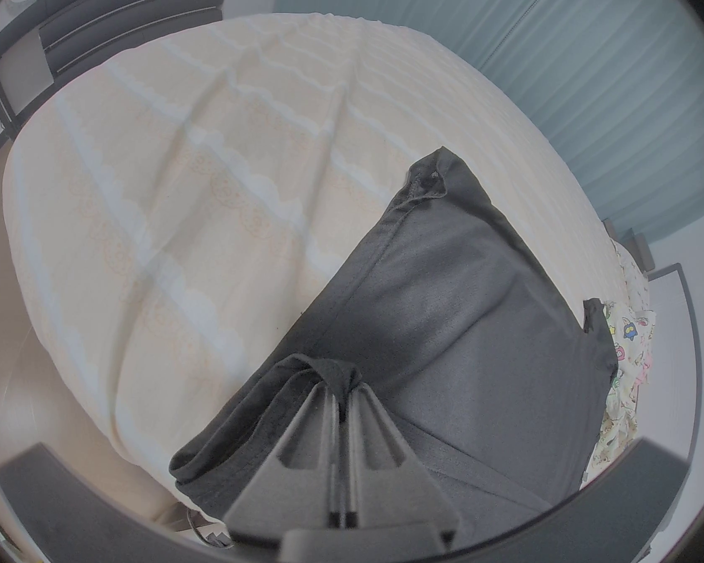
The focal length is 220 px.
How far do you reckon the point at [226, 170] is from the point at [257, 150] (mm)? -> around 29 mm
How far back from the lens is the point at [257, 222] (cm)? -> around 11.8 cm
